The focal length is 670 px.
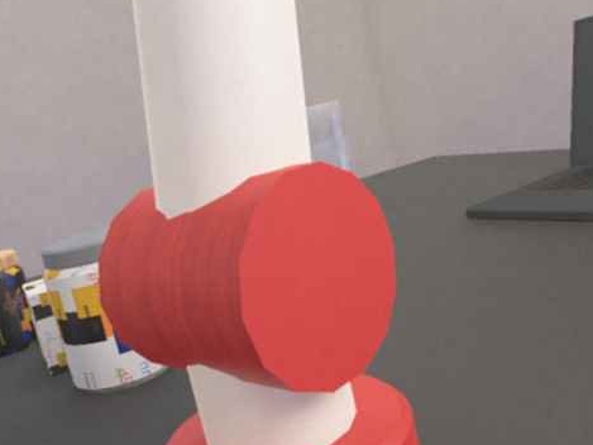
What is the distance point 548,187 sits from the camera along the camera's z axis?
809 millimetres

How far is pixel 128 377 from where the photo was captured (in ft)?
1.614

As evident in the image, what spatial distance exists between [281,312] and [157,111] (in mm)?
97

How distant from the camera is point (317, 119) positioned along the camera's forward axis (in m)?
2.265

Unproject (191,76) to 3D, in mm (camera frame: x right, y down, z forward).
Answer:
(-41, -57, 261)

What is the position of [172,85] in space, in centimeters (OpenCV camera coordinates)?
(-4.9, -5.4, 26.4)

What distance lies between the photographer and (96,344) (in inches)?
19.12

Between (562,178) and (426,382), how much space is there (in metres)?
0.528

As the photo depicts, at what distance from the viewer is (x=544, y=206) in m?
0.723

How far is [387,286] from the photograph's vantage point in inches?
11.46

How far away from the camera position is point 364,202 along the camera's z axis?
0.282 meters

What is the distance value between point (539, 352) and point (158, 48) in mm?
289

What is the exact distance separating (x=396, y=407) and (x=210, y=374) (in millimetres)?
86

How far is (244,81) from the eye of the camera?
0.261m

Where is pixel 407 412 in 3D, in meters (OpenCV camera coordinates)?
(0.049, 0.085, 0.301)

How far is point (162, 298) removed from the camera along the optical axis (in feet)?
0.873
